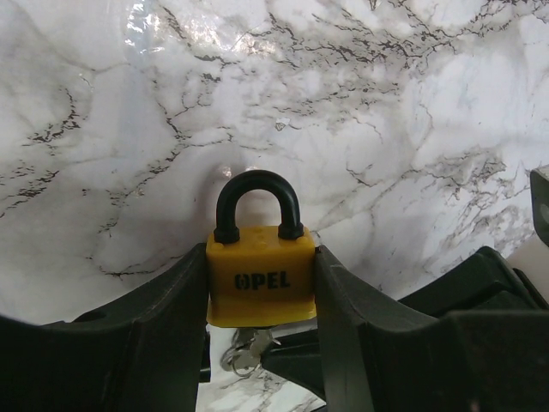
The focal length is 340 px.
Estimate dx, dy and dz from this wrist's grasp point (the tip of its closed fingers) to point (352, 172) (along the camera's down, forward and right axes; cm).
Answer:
(-4.0, 3.5, 4.8)

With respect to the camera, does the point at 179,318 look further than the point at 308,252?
No

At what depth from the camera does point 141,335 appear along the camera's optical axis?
0.225 feet

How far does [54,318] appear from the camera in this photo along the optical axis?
0.421 ft

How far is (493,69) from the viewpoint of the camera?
21.7 centimetres

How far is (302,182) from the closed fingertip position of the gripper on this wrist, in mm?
42

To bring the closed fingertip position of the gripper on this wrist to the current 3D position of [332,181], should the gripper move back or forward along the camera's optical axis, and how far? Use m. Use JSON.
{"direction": "forward", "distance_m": 0.029}

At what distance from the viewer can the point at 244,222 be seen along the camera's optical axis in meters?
0.16

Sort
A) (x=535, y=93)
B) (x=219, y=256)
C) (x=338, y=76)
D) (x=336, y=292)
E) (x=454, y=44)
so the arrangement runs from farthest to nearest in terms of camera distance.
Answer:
(x=535, y=93)
(x=454, y=44)
(x=338, y=76)
(x=219, y=256)
(x=336, y=292)

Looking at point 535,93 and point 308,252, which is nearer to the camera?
point 308,252

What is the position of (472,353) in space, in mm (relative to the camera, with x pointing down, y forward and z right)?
(14, 33, 19)

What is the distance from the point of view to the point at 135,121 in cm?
11.6

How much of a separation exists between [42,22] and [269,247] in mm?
100

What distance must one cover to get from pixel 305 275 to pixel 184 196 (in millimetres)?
59

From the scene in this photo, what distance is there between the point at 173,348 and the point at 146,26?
0.10m

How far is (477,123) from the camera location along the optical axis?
231mm

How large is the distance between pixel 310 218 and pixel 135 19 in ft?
0.39

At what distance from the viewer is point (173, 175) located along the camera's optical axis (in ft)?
0.43

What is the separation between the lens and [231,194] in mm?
129

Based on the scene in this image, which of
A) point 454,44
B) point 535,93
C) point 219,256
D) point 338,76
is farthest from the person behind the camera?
point 535,93

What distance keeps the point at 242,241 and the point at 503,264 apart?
125 mm

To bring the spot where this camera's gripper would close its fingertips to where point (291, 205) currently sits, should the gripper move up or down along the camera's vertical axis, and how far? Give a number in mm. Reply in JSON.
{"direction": "up", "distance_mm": 21}

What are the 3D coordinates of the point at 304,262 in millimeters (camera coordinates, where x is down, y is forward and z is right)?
(21, 133, 11)

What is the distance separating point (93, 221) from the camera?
0.12 metres

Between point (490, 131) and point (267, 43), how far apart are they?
0.20 m

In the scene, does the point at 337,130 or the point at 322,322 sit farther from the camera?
the point at 337,130

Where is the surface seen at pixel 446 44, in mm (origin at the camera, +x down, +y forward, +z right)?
(-92, 184, 94)
